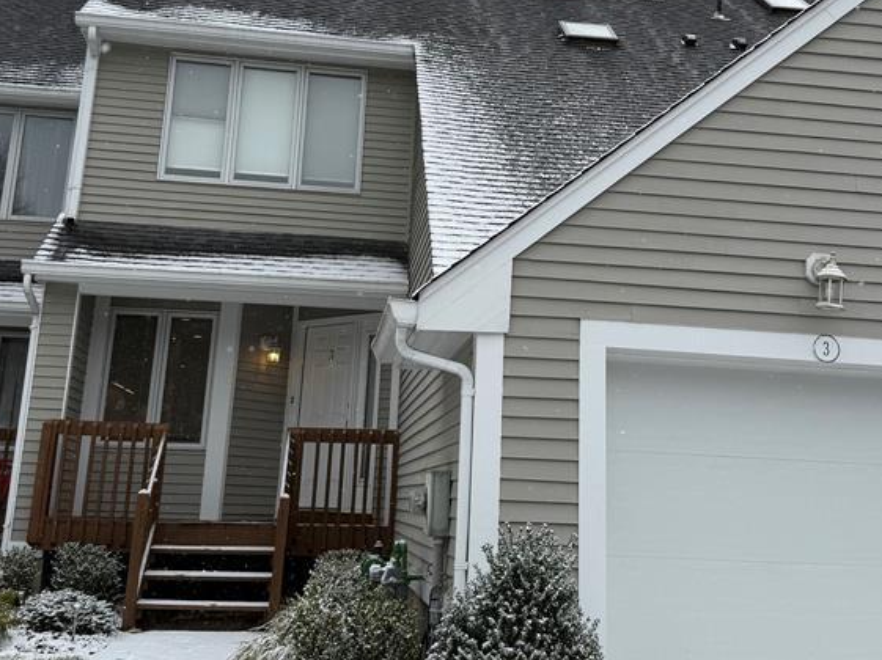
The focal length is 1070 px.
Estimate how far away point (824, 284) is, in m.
6.061
